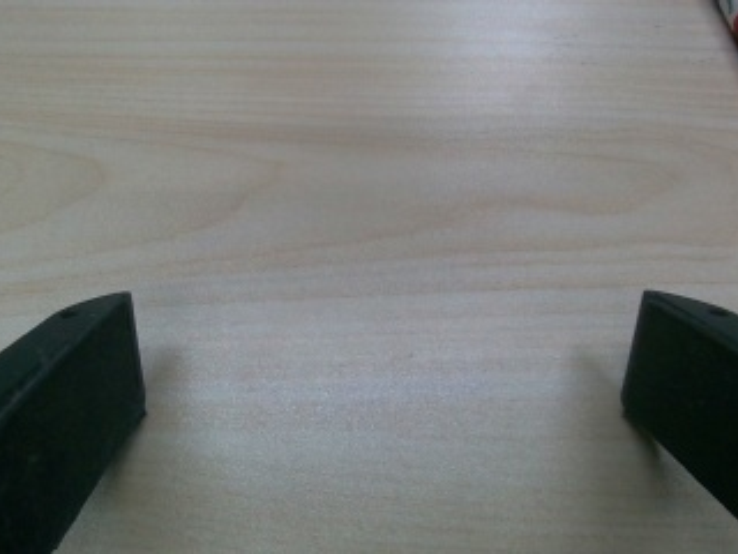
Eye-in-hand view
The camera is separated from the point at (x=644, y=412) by 8.9 centimeters.
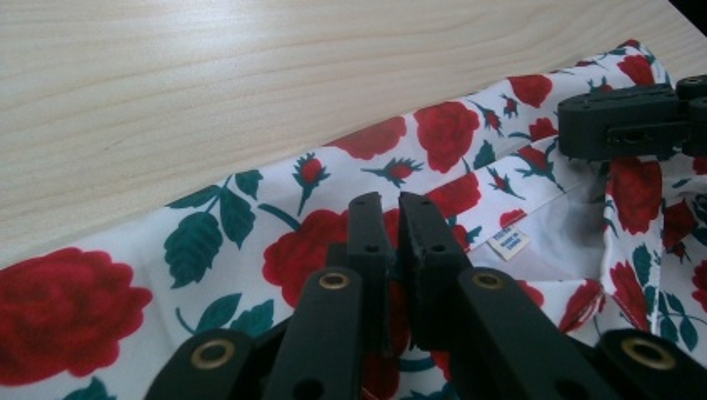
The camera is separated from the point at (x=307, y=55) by 17.6 centimeters.
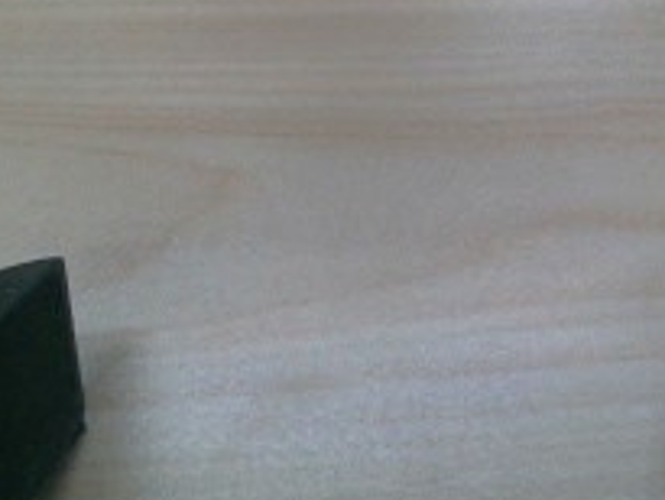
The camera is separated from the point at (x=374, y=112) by 12.0 centimeters.
